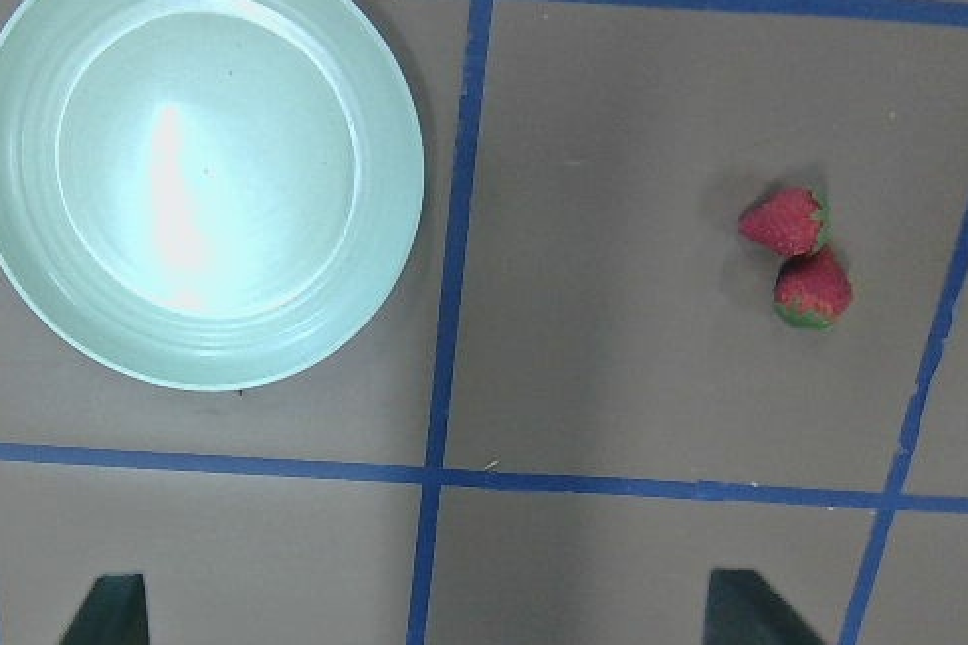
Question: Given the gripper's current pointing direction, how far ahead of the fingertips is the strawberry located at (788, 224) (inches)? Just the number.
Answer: 10.4

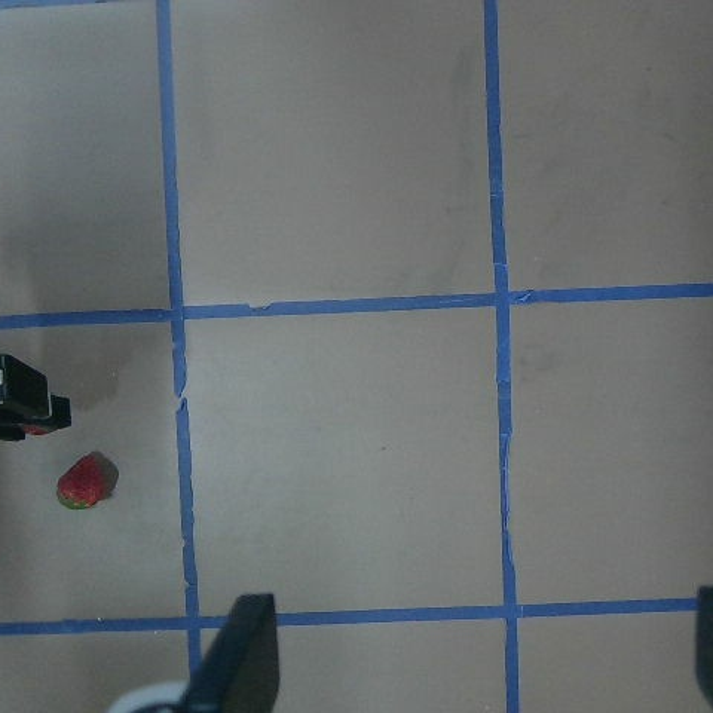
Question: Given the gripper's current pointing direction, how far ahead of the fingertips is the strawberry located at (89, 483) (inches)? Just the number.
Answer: 13.2

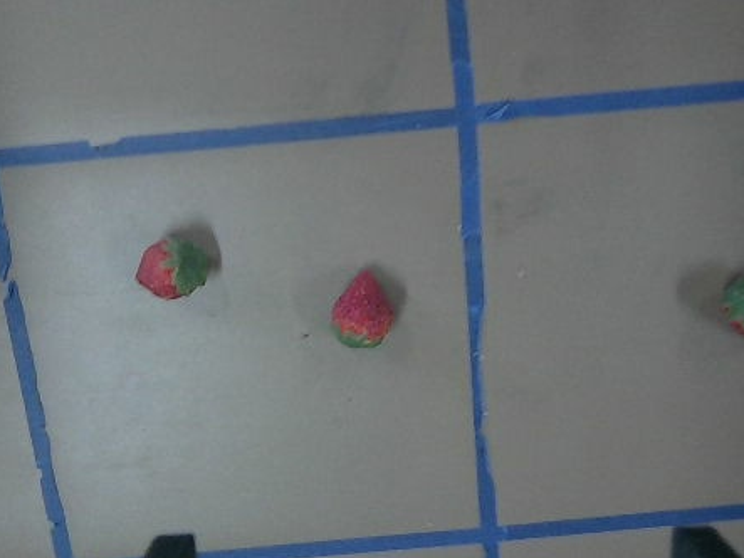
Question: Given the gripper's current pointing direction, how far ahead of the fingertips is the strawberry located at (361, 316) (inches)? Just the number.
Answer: 9.2

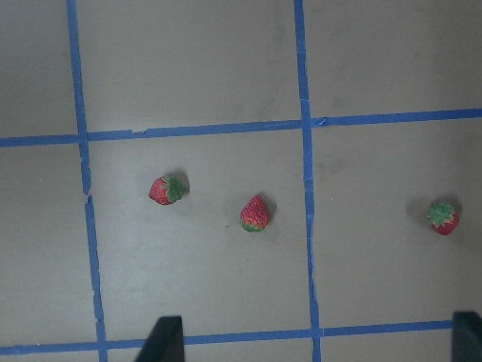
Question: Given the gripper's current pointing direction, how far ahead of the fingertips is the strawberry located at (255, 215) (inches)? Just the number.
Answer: 12.0

